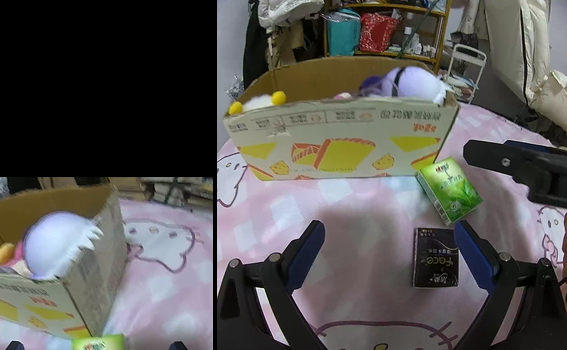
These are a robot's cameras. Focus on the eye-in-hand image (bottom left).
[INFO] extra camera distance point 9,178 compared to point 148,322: 0.735 m.
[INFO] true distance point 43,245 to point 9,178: 1.037 m.
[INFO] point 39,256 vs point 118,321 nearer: Point 39,256.
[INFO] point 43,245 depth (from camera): 0.151 m.
